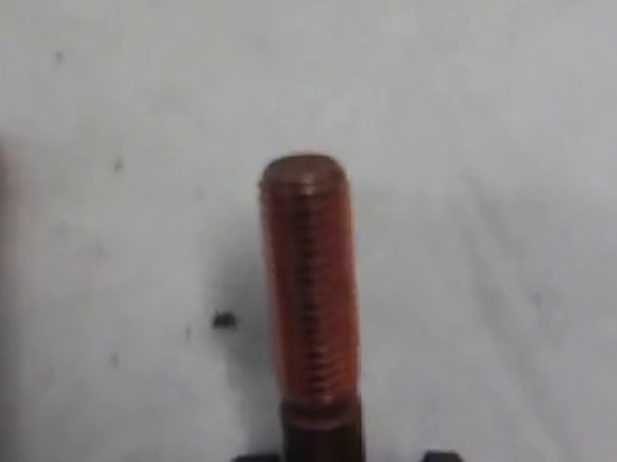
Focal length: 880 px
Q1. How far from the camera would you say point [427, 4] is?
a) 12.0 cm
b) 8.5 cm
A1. a

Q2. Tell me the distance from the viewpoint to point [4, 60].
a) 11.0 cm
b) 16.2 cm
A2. a

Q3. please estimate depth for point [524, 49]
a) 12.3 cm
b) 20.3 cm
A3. a

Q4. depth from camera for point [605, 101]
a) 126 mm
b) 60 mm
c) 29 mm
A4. a

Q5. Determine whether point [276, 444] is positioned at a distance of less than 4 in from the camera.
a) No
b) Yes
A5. a

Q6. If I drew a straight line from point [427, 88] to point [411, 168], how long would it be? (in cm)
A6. 1.1 cm.

